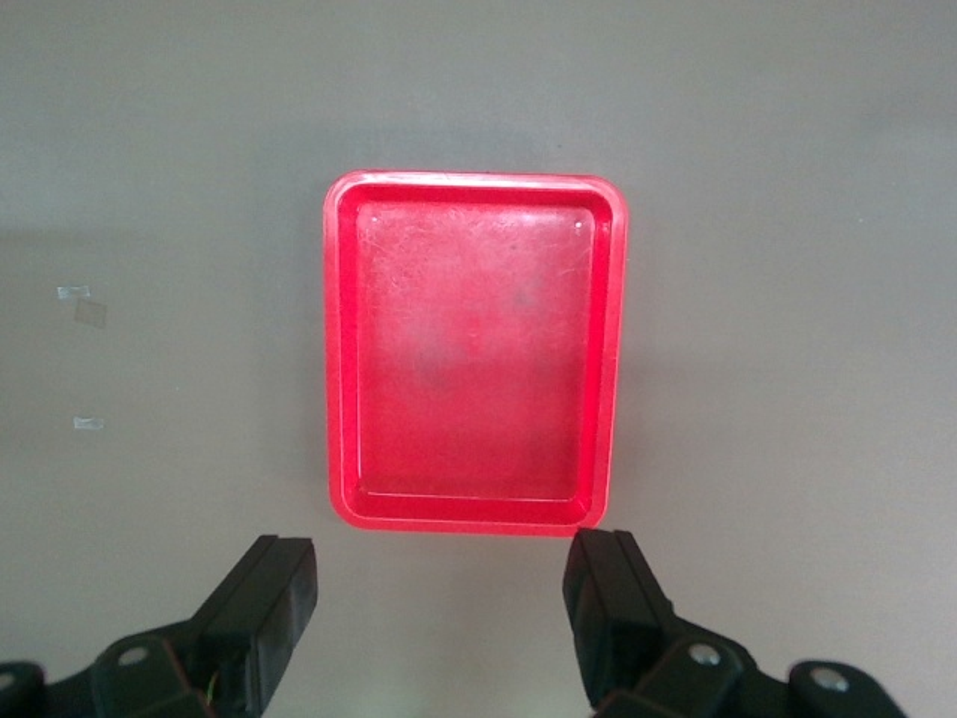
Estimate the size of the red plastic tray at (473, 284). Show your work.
True size ≈ 33.1 cm
Edges: (468, 531), (477, 173)
Size in the image = √((477 − 468)² + (531 − 173)²) = 358 px
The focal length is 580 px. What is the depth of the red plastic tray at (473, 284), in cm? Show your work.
Depth = focal length × true size ÷ size in the image = 580 × 33.1 ÷ 358 = 53.6 cm
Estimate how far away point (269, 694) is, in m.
0.14
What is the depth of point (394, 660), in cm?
61.8
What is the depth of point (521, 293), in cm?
54.0
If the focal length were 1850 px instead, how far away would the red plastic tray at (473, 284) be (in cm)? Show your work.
Depth = focal length × true size ÷ size in the image = 1850 × 33.1 ÷ 358 = 171.0 cm
